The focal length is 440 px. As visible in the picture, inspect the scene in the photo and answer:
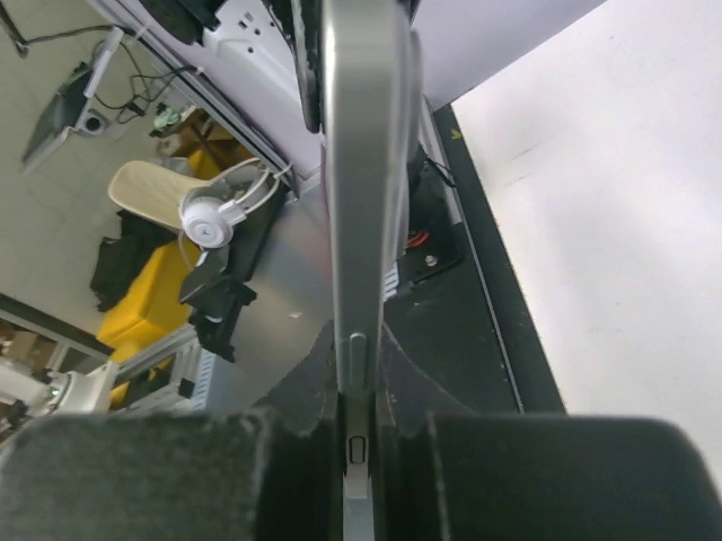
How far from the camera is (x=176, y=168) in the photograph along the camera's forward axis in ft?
8.226

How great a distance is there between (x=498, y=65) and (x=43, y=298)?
2.299m

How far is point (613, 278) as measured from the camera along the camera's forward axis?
15.41 inches

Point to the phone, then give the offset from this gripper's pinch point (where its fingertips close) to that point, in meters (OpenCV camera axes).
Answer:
(361, 169), offset (0.001, -0.032, -0.092)

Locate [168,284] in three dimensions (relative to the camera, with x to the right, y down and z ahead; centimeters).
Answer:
(-94.9, 3.9, 214.7)

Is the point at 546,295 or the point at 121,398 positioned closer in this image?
the point at 546,295

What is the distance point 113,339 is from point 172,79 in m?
1.780

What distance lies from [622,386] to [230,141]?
100.48 inches

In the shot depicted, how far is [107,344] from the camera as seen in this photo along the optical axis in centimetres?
217.7

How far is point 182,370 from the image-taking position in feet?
2.507

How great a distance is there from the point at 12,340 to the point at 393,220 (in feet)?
8.550

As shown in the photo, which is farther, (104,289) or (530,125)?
(104,289)

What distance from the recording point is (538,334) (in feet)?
1.333

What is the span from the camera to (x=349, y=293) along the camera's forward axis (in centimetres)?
7.4

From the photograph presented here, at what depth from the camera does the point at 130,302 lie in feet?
6.961

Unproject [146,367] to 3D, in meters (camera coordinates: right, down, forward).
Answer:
(-0.423, 0.179, 0.854)

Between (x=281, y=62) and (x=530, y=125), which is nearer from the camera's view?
(x=281, y=62)

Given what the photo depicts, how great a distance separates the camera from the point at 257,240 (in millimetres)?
835
